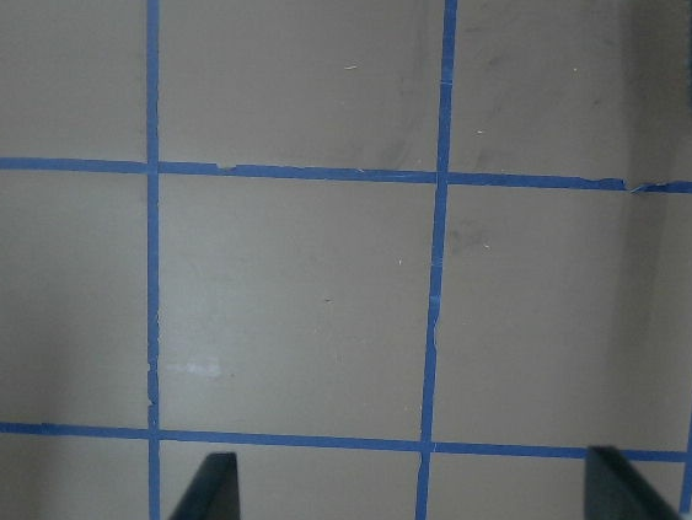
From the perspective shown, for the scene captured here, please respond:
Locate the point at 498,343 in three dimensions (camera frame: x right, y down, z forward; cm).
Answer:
(13.2, 7.3, 49.2)

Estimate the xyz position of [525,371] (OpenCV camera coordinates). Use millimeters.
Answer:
(157, 98, 494)

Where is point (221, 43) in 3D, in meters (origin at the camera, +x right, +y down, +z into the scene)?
(-0.101, -0.177, 0.468)

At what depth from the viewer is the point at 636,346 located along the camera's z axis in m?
0.486

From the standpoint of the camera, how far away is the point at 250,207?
48.6cm

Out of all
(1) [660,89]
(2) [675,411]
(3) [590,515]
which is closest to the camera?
(3) [590,515]

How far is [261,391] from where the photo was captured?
509 millimetres

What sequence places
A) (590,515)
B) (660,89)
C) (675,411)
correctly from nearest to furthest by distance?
(590,515)
(660,89)
(675,411)

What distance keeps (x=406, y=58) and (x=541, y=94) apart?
0.114 meters

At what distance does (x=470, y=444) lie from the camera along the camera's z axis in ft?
1.662

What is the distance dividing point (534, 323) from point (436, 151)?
17.0 centimetres

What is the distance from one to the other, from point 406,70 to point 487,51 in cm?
6.7

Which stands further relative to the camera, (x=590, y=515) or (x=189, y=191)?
(x=189, y=191)

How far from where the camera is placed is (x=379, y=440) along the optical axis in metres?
0.510

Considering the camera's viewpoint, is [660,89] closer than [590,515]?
No

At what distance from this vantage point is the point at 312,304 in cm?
49.5

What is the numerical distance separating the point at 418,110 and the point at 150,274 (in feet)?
0.878

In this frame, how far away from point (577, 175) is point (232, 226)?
292 millimetres

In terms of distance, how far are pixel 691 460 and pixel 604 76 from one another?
34.5 cm

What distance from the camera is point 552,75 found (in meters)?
0.459

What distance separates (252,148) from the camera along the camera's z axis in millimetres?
479

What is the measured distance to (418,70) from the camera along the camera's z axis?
464 millimetres

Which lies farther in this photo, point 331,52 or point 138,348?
point 138,348
